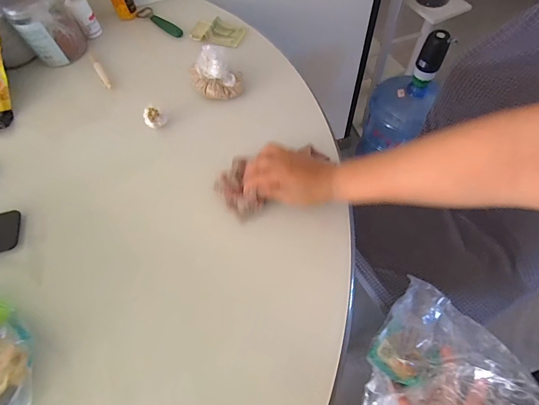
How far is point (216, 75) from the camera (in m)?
0.546
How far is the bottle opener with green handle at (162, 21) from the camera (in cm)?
71.5
